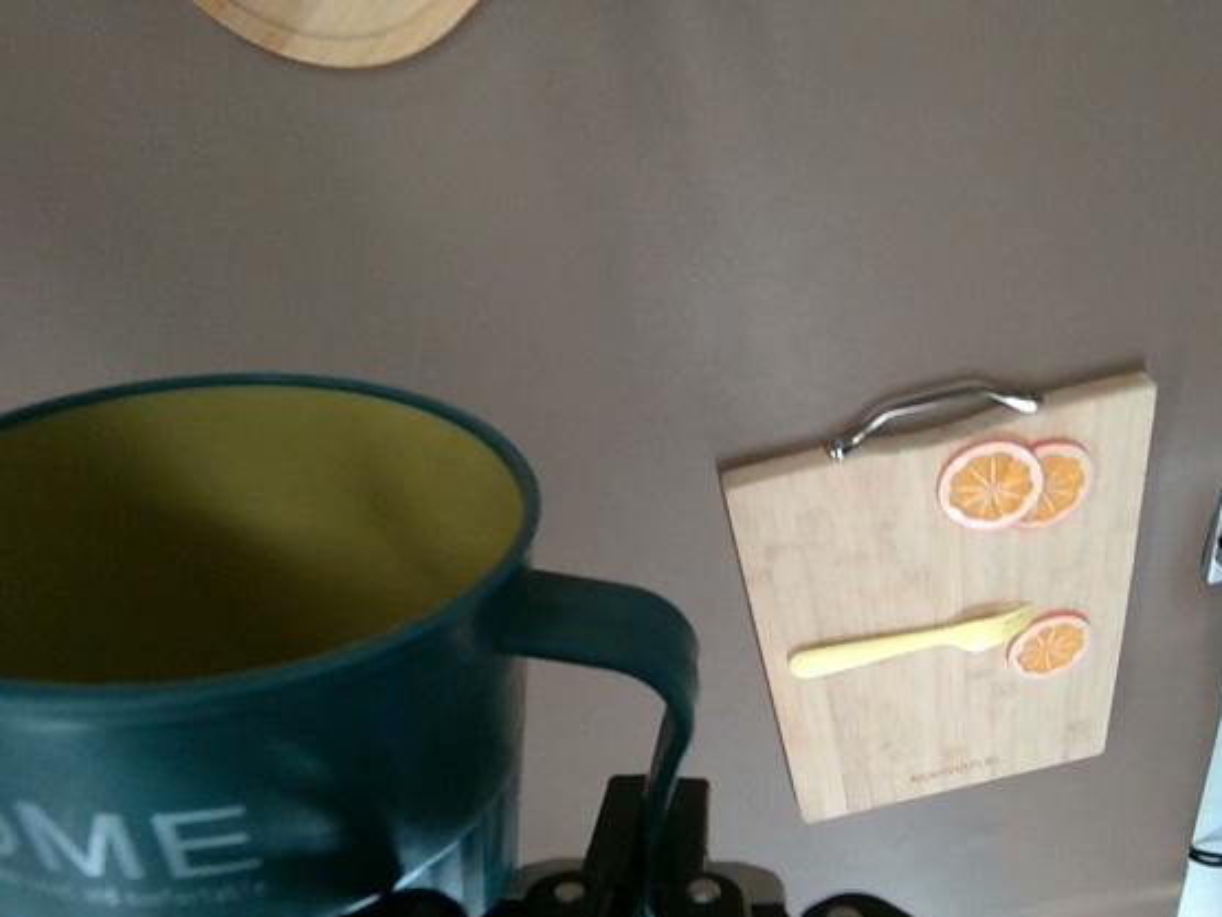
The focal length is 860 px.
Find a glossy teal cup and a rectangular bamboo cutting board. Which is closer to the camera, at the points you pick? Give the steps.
Glossy teal cup: at (275, 605), depth: about 15.8 cm
Rectangular bamboo cutting board: at (851, 550), depth: about 49.5 cm
Compare the depths: 15.8 < 49.5
Answer: glossy teal cup
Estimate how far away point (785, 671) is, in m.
0.55
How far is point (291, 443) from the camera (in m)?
0.14
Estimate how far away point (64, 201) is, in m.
0.35
